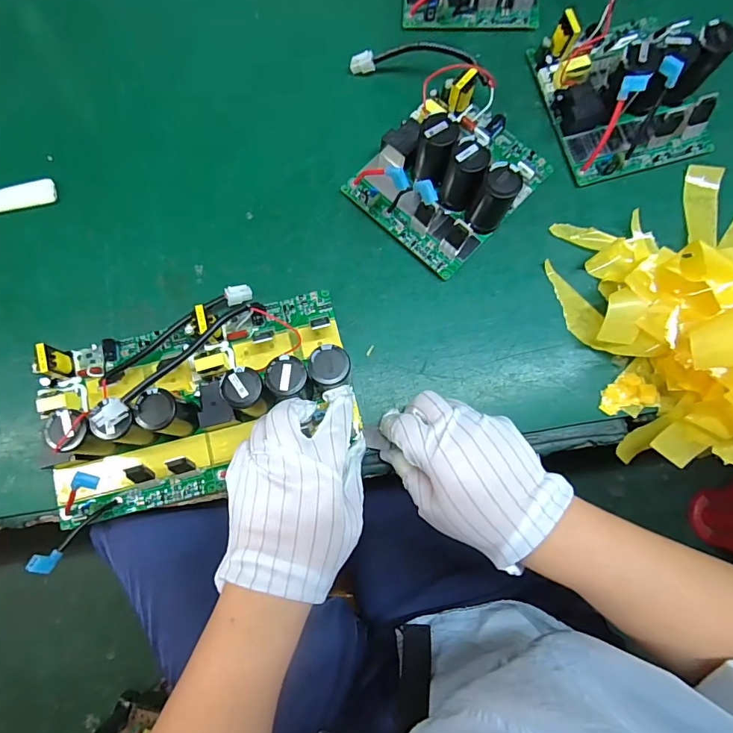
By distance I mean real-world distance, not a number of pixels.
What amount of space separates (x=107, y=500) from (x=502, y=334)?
1.110 ft

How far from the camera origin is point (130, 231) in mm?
380

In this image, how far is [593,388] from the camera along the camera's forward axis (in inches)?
14.22

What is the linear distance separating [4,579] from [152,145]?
43.55 inches

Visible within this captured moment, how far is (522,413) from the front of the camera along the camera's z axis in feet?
1.167

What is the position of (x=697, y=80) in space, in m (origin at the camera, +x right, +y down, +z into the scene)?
(0.269, -0.232, 0.389)

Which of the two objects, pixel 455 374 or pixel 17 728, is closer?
pixel 455 374

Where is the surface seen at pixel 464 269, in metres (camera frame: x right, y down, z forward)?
(0.081, -0.080, 0.378)

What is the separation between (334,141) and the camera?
1.318 ft

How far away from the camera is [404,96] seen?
0.403 meters

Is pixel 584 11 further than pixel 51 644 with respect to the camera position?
No

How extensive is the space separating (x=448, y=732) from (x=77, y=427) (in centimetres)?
31.7

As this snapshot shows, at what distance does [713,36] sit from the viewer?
1.194ft

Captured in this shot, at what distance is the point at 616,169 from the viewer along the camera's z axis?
0.388m

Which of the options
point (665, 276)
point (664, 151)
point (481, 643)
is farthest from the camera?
point (664, 151)

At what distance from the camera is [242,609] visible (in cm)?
24.4

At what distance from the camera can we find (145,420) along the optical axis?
11.40 inches

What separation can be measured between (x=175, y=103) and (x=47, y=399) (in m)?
0.290

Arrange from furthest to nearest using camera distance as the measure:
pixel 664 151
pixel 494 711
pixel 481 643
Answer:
1. pixel 664 151
2. pixel 481 643
3. pixel 494 711

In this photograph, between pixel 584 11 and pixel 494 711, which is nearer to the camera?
pixel 494 711

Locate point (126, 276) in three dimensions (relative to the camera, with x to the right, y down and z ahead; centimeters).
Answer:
(-20.6, -7.6, 37.1)

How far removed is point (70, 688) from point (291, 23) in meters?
1.326

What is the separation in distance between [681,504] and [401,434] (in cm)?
108.8
